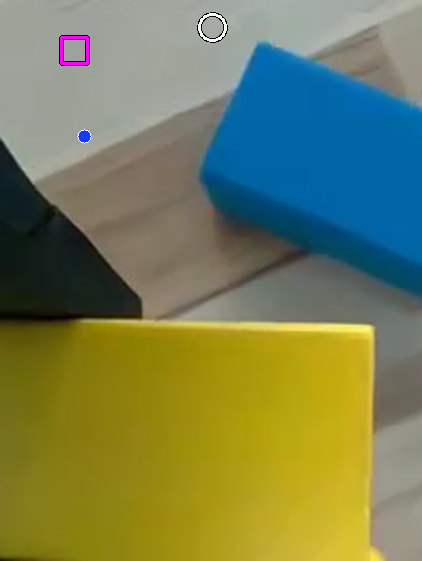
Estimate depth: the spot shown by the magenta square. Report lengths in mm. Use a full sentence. The camera is separated from the spot shown by the magenta square by 172 mm.
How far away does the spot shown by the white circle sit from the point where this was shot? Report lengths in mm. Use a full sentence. In camera coordinates, the spot shown by the white circle has a depth of 171 mm.
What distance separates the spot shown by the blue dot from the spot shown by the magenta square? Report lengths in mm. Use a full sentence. From the spot shown by the blue dot to the spot shown by the magenta square it is 21 mm.
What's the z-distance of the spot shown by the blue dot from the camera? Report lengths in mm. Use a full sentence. From the viewpoint of this photo, the spot shown by the blue dot is 170 mm away.
